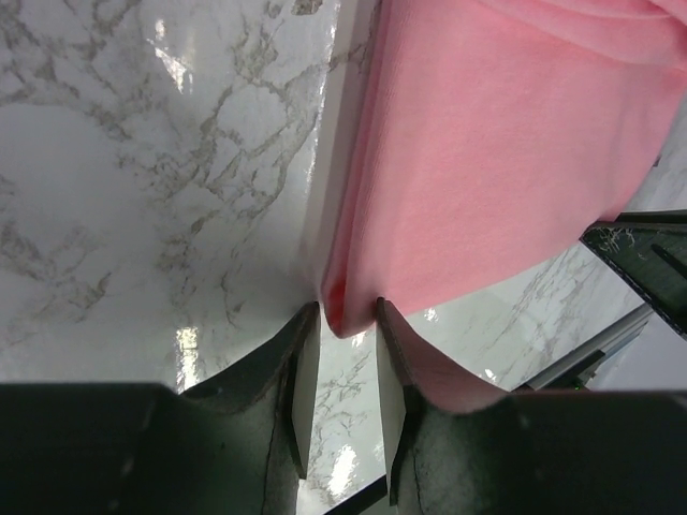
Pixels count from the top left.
Would you need to slide right to line up with the pink cloth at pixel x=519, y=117? Answer: yes
how far is the pink cloth in front of gripper along the direction its pointing Answer: approx. 0.060 m
